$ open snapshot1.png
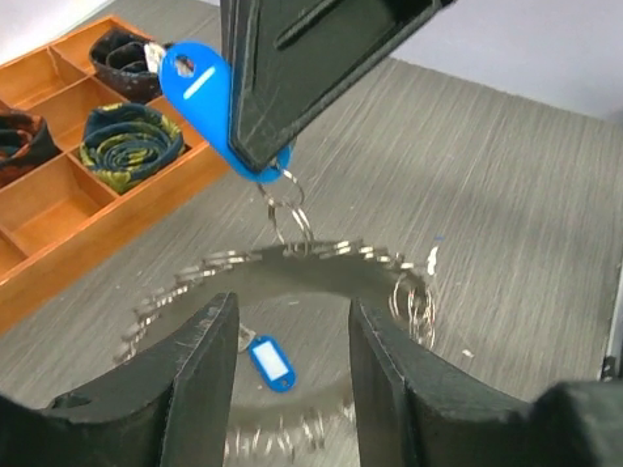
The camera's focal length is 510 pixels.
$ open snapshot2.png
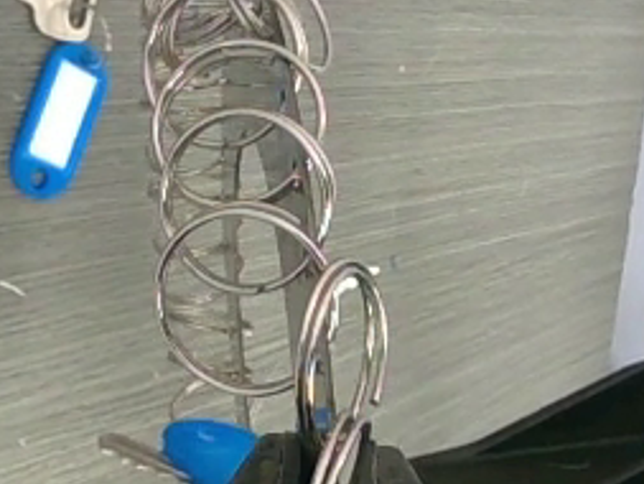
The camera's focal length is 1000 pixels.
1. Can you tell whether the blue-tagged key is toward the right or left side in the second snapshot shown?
Left.
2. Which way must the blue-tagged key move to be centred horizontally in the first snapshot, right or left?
Right.
